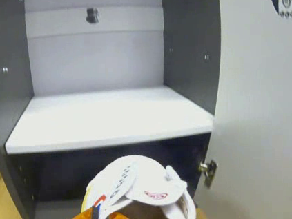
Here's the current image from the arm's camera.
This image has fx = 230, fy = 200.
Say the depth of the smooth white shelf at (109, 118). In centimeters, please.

38.5 cm

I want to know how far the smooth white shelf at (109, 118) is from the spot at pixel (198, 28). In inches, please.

9.9 in

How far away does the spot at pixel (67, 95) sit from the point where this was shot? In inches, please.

20.1 in

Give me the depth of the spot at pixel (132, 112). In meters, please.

0.410 m

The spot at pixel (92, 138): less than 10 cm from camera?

no

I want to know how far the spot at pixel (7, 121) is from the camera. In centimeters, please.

31.0 cm

